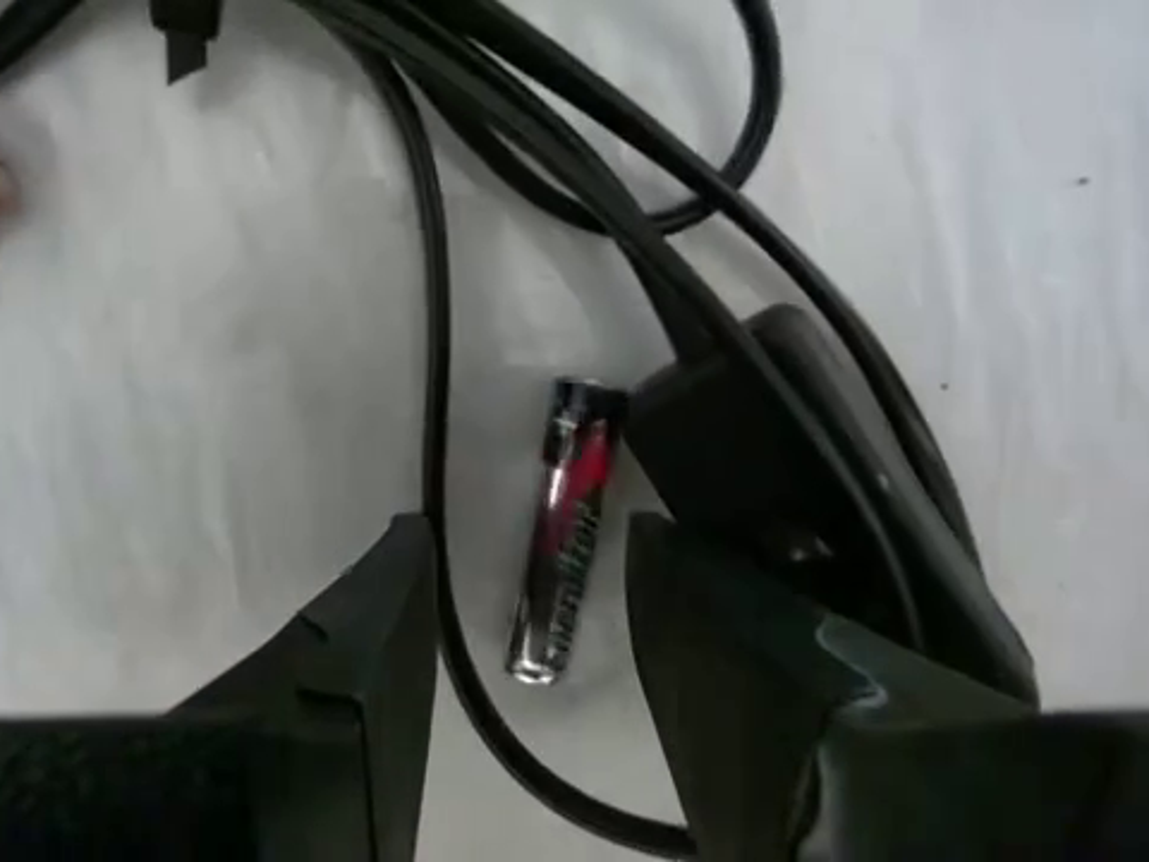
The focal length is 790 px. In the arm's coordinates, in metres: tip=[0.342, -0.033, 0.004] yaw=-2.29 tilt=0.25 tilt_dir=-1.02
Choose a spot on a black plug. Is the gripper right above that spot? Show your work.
Black plug: pixel (791, 468)
Going straight down, the gripper lands at: (531, 544)
Error right in the image ≈ 0.031 m
Error up in the image ≈ 0.014 m
Image right, in the arm's axes = (cos(yaw), sin(yaw)) = (cos(-2.29), sin(-2.29)) = (-0.659, -0.752)
Image up, in the arm's axes = (-sin(yaw), cos(yaw)) = (0.752, -0.659)
Move = error right * image right + error up * image up = 0.031 * (-0.659, -0.752) + 0.014 * (0.752, -0.659) = (-0.010, -0.033) m
Goal = tip + move = (0.342, -0.033) + (-0.010, -0.033) = (0.332, -0.066) m
Length of the move = sqrt((-0.010)^2 + (-0.033)^2) = 0.034 m
Lined up (within 0.02 m)? 0.034 >= 0.02, so no
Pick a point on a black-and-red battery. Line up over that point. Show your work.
Black-and-red battery: pixel (561, 527)
Going straight down, the gripper lands at: (531, 544)
Error right in the image ≈ 0.004 m
Error up in the image ≈ 0.003 m
Image right, in the arm's axes = (cos(yaw), sin(yaw)) = (cos(-2.29), sin(-2.29)) = (-0.659, -0.752)
Image up, in the arm's axes = (-sin(yaw), cos(yaw)) = (0.752, -0.659)
Move = error right * image right + error up * image up = 0.004 * (-0.659, -0.752) + 0.003 * (0.752, -0.659) = (0.000, -0.005) m
Goal = tip + move = (0.342, -0.033) + (0.000, -0.005) = (0.342, -0.038) m
Length of the move = sqrt(0.000^2 + (-0.005)^2) = 0.005 m
Lined up before moving (within 0.02 m)? 0.005 < 0.02, so yes
